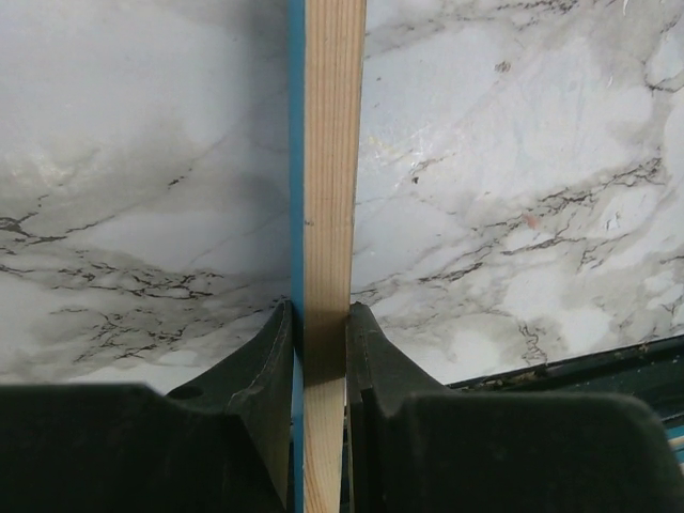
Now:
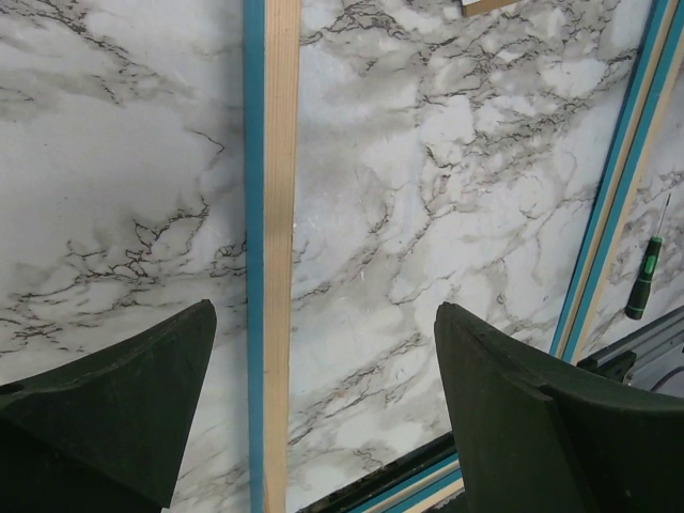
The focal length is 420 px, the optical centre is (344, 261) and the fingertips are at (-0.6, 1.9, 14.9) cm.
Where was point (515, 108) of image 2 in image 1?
out of view
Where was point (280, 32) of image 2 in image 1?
out of view
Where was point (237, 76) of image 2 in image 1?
out of view
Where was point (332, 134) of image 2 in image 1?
out of view
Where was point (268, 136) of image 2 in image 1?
out of view
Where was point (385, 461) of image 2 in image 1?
[551, 356]
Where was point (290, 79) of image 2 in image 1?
out of view
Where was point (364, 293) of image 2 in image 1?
[616, 43]
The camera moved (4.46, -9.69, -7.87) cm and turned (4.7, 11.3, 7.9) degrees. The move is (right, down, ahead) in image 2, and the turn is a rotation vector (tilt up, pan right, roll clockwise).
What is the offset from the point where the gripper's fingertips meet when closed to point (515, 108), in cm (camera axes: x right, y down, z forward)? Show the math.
Match in image 1: out of view, so can't triangulate
Estimated depth ~ 26.9 cm
Right of the camera ~ 11.1 cm
Down from the camera ~ -9.9 cm
Offset = (right, down, depth) - fingertips = (11.1, -9.9, 26.9) - (-0.6, 1.9, 14.9) = (11.7, -11.8, 12.0) cm
Would the fingertips close on that exact spot? no
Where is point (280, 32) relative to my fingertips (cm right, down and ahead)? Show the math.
Match in image 1: out of view, so can't triangulate
Estimated depth ~ 15.9 cm
Right of the camera ~ -2.5 cm
Down from the camera ~ -8.8 cm
Offset = (right, down, depth) - fingertips = (-2.5, -8.8, 15.9) - (-0.6, 1.9, 14.9) = (-1.9, -10.7, 1.0) cm
Would the fingertips close on that exact spot? no
